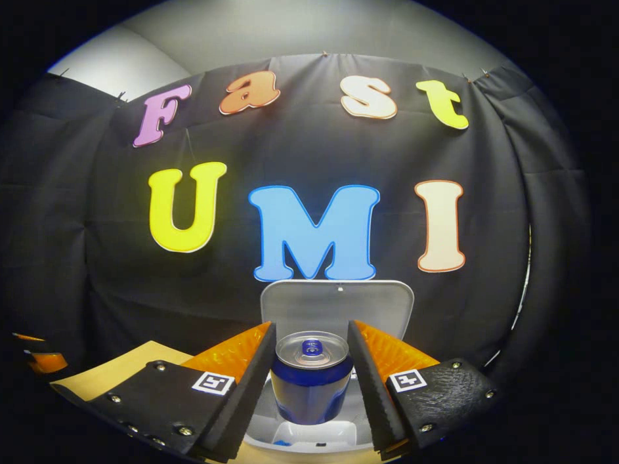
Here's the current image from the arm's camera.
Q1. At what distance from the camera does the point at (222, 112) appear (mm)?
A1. 542 mm

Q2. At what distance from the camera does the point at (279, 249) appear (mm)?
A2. 536 mm

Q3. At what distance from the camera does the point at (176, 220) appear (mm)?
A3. 545 mm

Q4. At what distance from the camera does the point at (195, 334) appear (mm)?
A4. 548 mm

